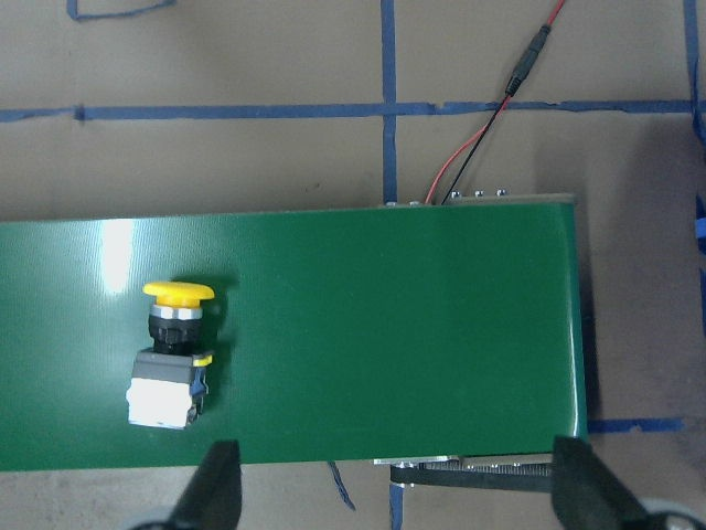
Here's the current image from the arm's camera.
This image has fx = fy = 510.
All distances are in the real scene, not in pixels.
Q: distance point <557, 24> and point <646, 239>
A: roughly 17.8cm
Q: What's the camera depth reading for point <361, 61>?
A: Somewhere near 39.0cm.
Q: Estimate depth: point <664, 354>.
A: About 37.9cm.
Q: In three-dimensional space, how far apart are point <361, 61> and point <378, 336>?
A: The distance is about 21.4cm.
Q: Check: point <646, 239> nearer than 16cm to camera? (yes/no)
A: no
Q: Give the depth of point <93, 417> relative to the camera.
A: About 30.7cm.
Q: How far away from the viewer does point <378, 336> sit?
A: I'd say 31.2cm.
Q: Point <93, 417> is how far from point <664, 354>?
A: Approximately 39.5cm.
